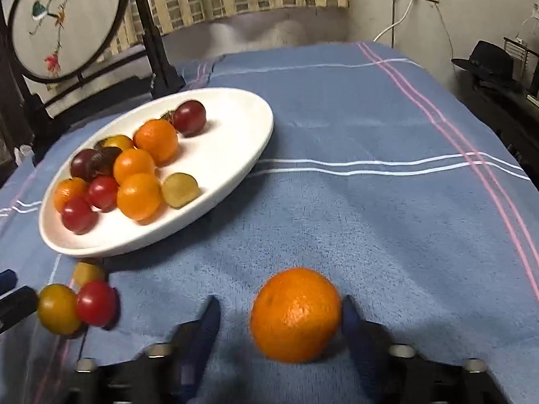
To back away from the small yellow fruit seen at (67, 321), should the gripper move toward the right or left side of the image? right
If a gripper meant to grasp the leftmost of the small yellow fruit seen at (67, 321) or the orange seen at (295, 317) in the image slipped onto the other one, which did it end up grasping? the orange
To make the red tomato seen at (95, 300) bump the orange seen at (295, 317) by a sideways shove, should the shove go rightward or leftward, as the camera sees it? rightward
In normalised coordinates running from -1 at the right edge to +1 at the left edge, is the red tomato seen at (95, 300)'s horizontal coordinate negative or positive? positive
